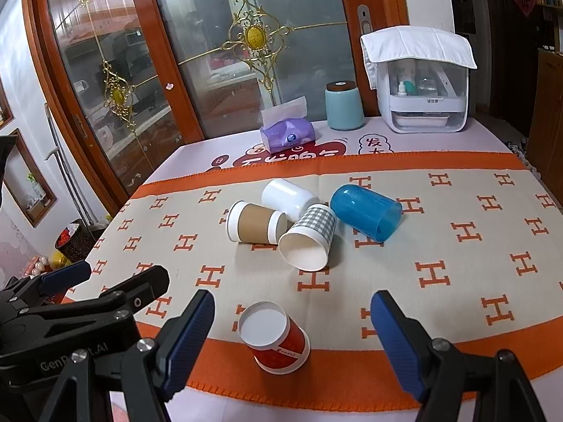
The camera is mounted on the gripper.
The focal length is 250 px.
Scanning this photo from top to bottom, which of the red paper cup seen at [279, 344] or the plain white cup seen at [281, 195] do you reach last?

the red paper cup

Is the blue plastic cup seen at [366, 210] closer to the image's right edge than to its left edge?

yes

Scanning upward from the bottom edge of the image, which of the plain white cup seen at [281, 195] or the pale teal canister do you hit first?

the plain white cup

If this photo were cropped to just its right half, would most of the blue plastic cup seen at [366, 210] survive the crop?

yes

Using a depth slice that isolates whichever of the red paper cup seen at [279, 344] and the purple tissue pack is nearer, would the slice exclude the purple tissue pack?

yes

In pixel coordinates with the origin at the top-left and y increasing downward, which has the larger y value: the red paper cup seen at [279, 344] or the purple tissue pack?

the red paper cup

